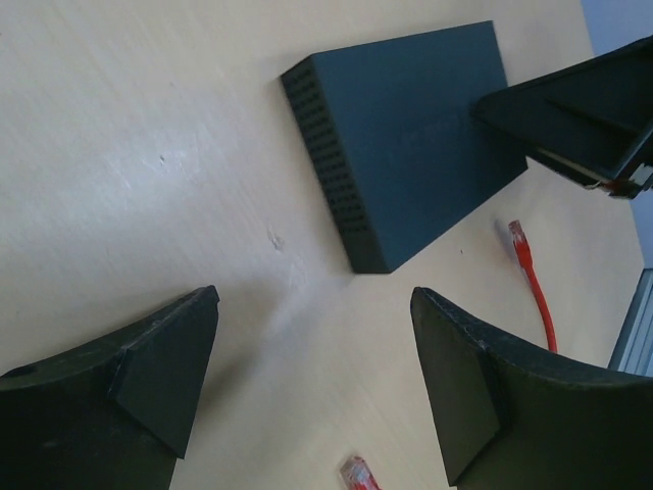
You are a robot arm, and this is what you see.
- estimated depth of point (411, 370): 0.224 m.
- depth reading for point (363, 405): 0.200 m.
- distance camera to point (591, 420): 0.050 m.
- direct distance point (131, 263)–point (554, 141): 0.202 m.
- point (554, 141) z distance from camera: 0.201 m.
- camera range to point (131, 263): 0.135 m.
